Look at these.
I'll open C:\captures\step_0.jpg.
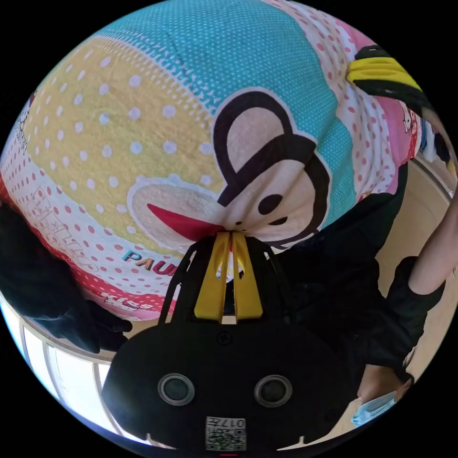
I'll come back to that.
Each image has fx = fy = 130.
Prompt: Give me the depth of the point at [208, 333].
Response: 4.7 centimetres

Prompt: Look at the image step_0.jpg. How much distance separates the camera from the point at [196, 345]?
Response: 4.2 centimetres

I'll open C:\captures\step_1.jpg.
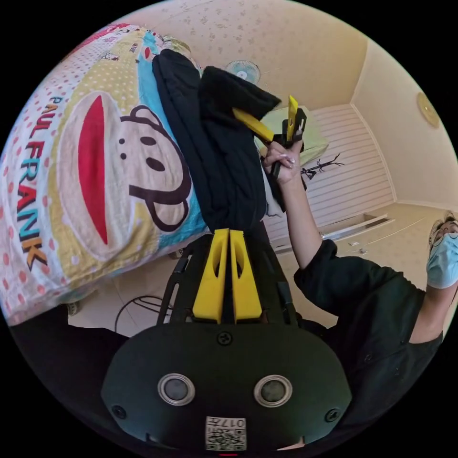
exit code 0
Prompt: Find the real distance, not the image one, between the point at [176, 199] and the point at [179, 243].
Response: 9.0 centimetres

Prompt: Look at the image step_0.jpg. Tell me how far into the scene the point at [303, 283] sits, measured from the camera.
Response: 45.0 centimetres

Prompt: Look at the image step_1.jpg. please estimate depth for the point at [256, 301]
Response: 6.6 centimetres

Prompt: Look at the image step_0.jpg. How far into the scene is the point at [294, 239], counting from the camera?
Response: 20.4 centimetres

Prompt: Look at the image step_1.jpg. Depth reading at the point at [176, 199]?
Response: 17.8 centimetres

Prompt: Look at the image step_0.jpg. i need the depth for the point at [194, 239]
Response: 15.8 centimetres

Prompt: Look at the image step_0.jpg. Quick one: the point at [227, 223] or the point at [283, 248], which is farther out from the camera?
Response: The point at [283, 248]

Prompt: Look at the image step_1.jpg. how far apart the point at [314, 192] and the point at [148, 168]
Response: 206.6 centimetres

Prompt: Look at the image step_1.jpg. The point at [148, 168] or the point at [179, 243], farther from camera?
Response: The point at [179, 243]

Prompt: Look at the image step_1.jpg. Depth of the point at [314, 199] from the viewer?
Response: 168.4 centimetres

